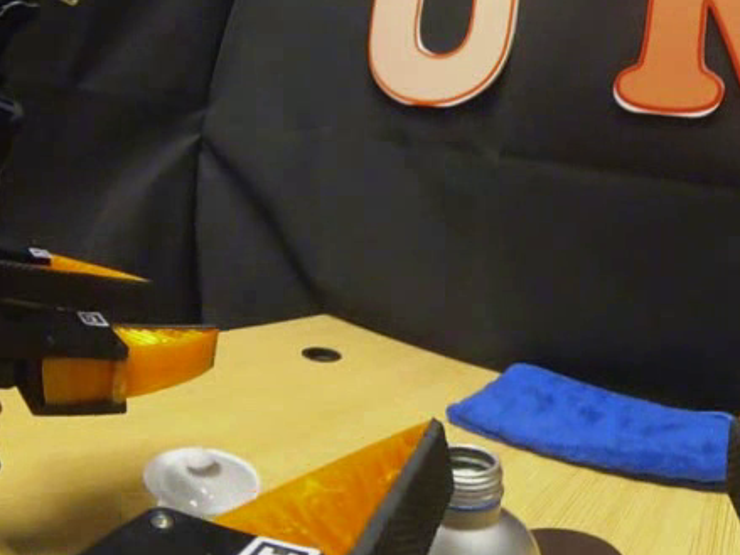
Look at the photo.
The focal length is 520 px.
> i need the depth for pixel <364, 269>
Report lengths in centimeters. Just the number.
70.0
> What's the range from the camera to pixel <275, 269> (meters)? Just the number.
0.802
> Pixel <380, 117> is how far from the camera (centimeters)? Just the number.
60.6
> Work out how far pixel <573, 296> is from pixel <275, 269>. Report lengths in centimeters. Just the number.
47.7
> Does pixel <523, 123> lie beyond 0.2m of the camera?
yes
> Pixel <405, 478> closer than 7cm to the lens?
no
